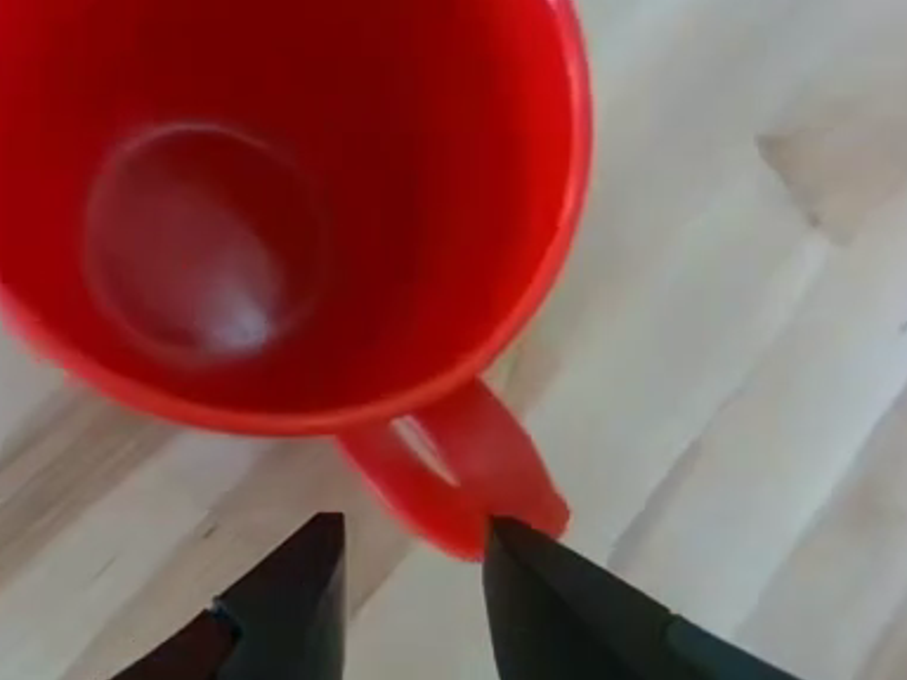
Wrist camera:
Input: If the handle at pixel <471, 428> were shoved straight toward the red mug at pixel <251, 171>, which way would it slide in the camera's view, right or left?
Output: left
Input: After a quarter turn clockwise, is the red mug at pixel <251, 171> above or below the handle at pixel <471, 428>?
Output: above
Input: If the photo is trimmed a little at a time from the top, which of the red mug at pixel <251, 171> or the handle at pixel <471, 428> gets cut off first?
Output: the red mug
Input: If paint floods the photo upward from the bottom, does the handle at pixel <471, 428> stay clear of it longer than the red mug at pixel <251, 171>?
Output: no
